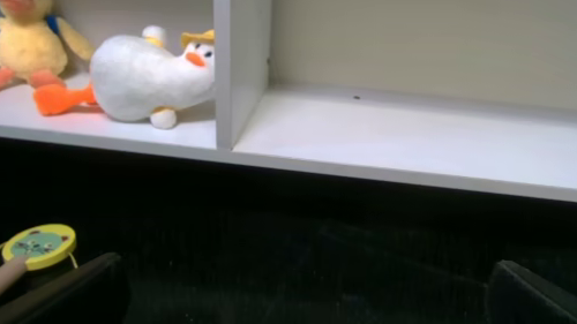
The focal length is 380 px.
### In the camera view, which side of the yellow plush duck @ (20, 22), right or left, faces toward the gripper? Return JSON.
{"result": "right"}

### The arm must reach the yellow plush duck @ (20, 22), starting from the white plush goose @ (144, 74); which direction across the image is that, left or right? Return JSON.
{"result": "left"}

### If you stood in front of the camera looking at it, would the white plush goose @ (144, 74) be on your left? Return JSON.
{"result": "no"}

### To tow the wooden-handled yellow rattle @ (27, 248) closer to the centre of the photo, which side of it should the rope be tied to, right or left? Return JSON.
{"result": "right"}

